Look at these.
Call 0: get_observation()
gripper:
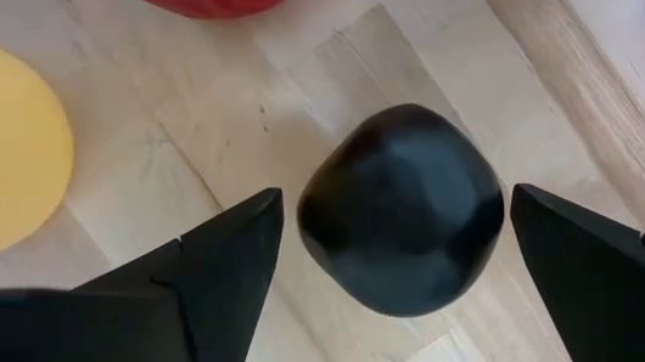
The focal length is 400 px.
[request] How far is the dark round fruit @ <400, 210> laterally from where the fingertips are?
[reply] Left 0.3 cm
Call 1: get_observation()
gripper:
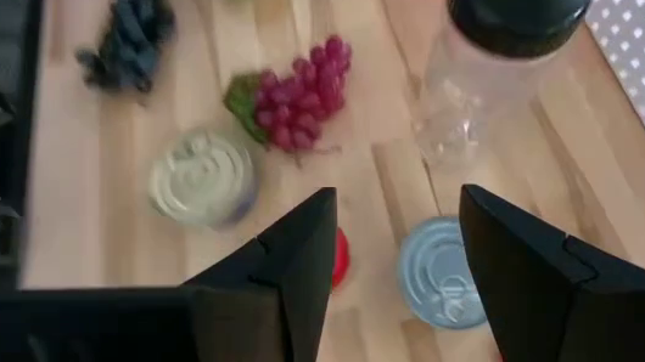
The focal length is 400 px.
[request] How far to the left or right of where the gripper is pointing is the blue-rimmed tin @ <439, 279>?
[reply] Right 4.1 cm
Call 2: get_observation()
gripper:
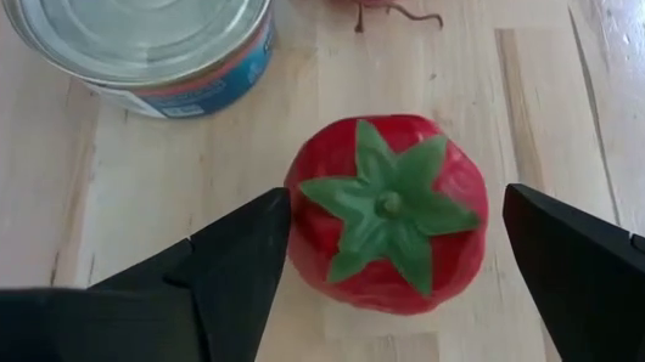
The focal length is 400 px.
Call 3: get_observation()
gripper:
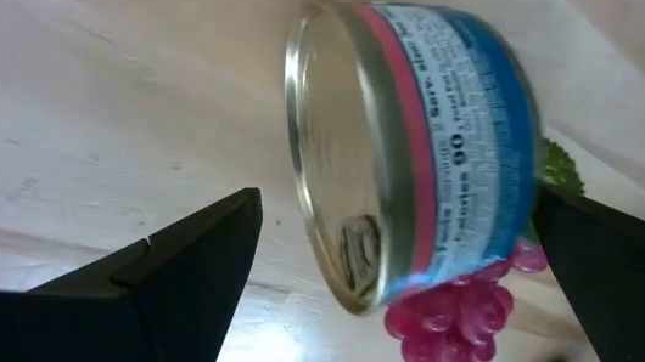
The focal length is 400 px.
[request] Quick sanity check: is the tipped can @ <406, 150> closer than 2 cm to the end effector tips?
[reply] No
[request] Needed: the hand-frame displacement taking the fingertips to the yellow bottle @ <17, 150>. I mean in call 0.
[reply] Left 11.2 cm / up 1.3 cm / forward 1.0 cm
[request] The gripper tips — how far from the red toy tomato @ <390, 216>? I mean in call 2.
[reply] 0.7 cm
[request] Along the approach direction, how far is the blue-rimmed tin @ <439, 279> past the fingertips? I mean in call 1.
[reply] 14.7 cm
